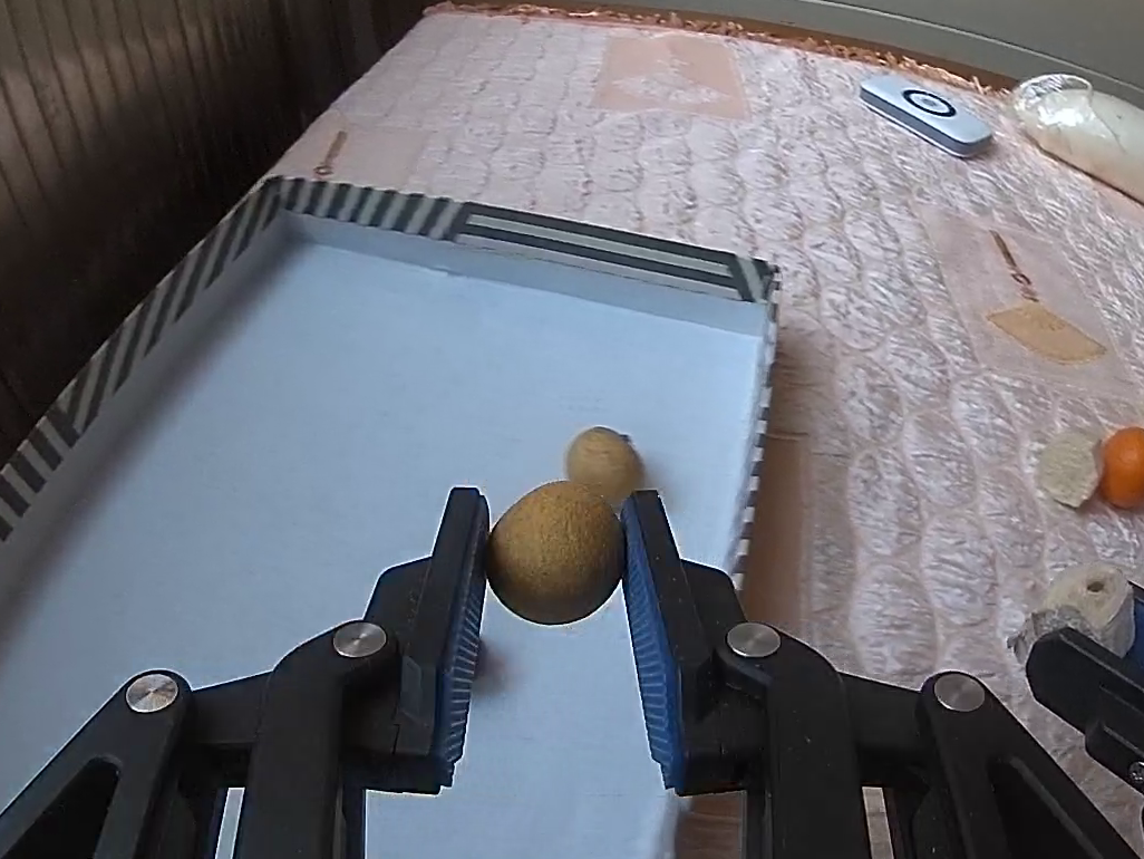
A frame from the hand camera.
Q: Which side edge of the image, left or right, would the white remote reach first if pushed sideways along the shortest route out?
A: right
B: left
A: A
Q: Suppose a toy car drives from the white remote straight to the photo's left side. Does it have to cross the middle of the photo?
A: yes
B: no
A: A
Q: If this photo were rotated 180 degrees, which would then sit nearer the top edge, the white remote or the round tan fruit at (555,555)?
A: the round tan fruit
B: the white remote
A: A
